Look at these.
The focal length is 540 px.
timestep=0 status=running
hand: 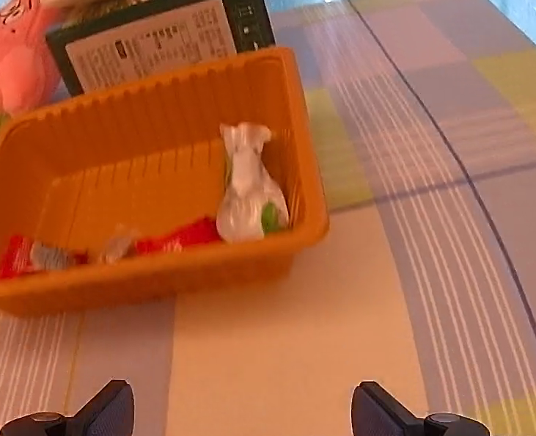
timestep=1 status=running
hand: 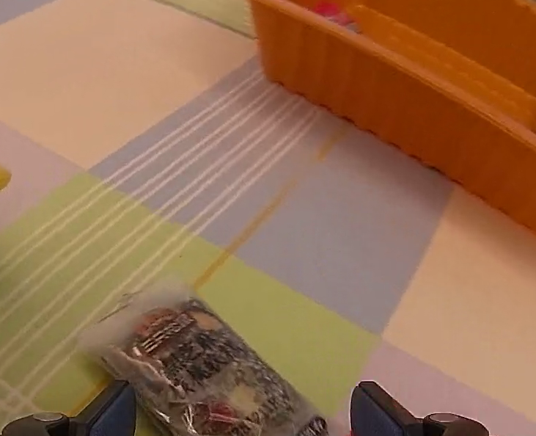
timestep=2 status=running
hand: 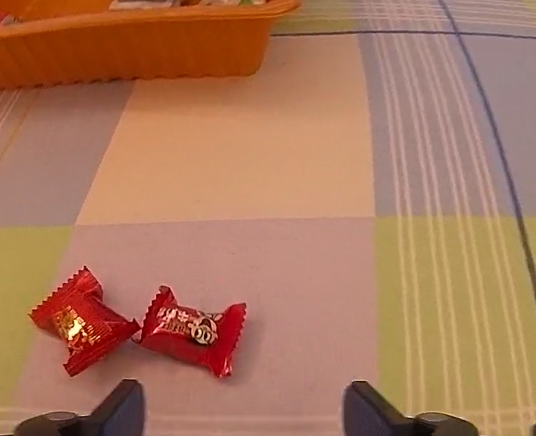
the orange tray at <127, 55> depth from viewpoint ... 31.8 cm.
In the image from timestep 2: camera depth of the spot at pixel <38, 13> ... 42.2 cm.
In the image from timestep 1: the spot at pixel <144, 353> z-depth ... 15.9 cm.
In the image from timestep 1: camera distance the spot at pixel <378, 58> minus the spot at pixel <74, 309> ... 6.4 cm.
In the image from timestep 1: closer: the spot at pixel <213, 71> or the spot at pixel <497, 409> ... The spot at pixel <497, 409>.
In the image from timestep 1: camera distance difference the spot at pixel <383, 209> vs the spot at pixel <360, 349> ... 6.1 cm.
